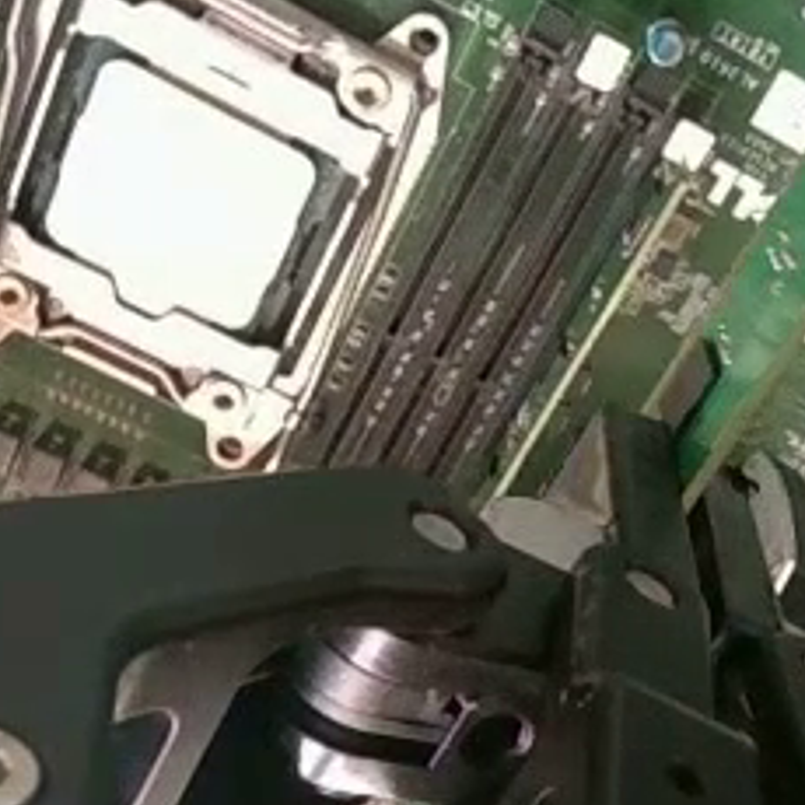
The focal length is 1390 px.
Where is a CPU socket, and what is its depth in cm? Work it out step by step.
Location: (201, 159)
Opposite edges: (7, 76), (375, 255)
Span in pixels = √((375 - 7)² + (255 - 76)²) = 409 px
Physical span ≈ 7.5 cm
Distance from the camera = focal length × physical span / span in pixels = 1390 × 7.5 / 409 = 25.5 cm
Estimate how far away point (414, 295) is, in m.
0.275
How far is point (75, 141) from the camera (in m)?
0.258
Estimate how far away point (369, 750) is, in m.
0.113
